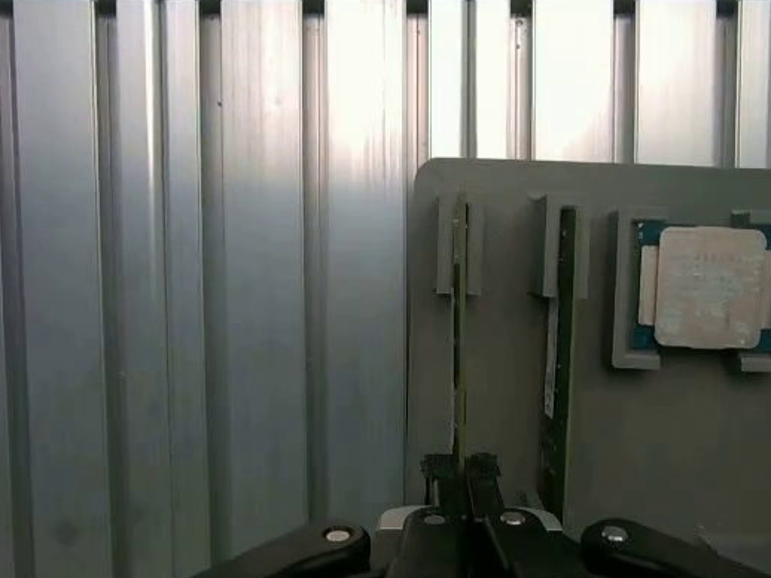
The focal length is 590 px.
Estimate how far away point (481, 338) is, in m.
0.22
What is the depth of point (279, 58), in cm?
22.5
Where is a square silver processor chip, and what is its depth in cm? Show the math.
Location: (715, 268)
Edges: (711, 349), (717, 227)
Size in pixels = sqrt((717 - 711)^2 + (349 - 227)^2) = 122 px
Real size: about 4.3 cm
Depth = focal length * real size / size in pixels = 590 * 4.3 / 122 = 20.8 cm
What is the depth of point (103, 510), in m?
0.23
